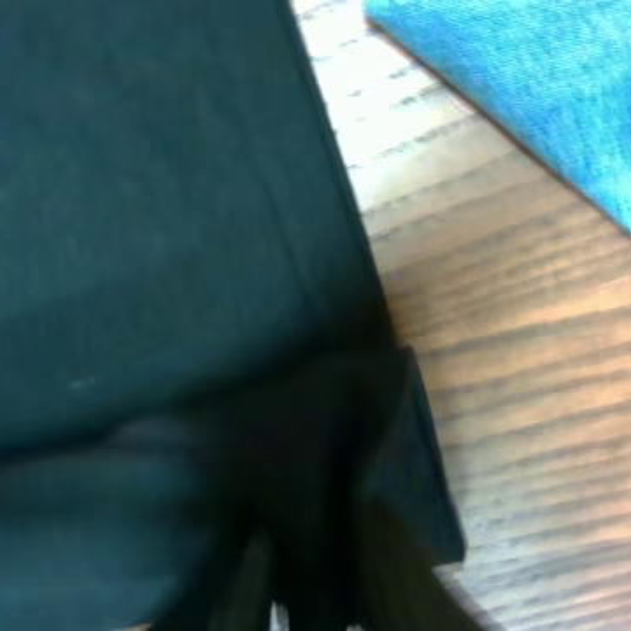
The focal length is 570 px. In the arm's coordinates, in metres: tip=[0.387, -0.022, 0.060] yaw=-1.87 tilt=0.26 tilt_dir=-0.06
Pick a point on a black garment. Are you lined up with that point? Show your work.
Black garment: pixel (92, 400)
Where the gripper would land: (329, 402)
Offset right in the picture ≈ -0.069 m
Offset up in the picture ≈ -0.001 m
Picture right, in the arm's axes = (cos(yaw), sin(yaw)) = (cos(-1.87), sin(-1.87)) = (-0.295, -0.956)
Picture up, in the arm's axes = (-sin(yaw), cos(yaw)) = (0.956, -0.295)
Move = offset right × picture right + offset up × picture up = -0.069 × (-0.295, -0.956) + (-0.001) × (0.956, -0.295) = (0.019, 0.066) m
New position = tip + move = (0.387, -0.022) + (0.019, 0.066) = (0.406, 0.044) m
Distance to move = √(0.019² + 0.066²) = 0.069 m
Lined up (within 0.02 m)? 0.069 ≥ 0.02, so no
